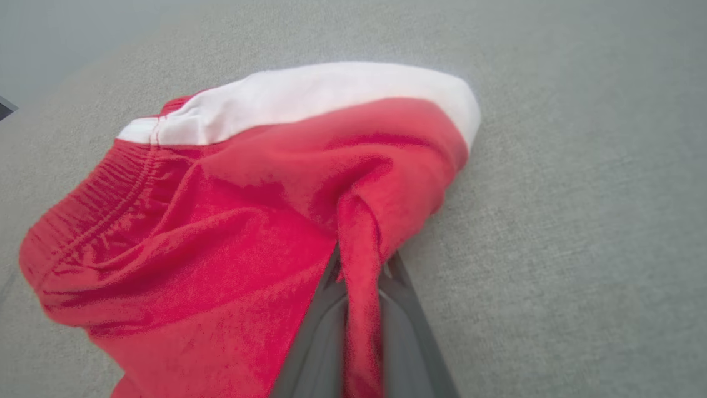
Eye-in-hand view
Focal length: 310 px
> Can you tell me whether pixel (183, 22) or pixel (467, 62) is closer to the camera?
pixel (467, 62)
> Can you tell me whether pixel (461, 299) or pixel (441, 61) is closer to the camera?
pixel (461, 299)
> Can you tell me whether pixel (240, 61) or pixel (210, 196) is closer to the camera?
pixel (210, 196)
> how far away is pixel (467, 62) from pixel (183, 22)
roughly 29.3 centimetres
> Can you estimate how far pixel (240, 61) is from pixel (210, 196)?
roughly 12.1 centimetres
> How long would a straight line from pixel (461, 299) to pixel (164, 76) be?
roughly 27.0 centimetres
